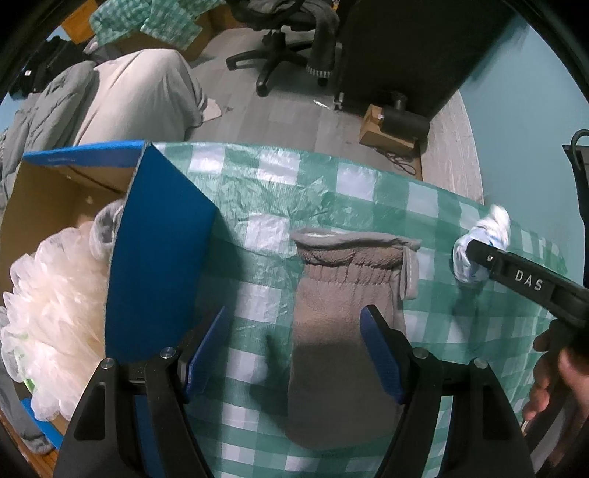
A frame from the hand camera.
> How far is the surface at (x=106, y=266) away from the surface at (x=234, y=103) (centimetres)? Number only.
114.4
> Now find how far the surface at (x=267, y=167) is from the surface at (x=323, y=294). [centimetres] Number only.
12.2
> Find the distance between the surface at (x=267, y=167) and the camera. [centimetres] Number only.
19.1
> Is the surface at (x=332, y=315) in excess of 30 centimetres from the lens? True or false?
false
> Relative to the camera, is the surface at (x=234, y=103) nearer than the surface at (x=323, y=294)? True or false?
false
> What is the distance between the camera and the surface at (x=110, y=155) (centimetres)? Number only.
8.5
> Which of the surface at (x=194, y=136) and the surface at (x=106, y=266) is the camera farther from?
surface at (x=194, y=136)
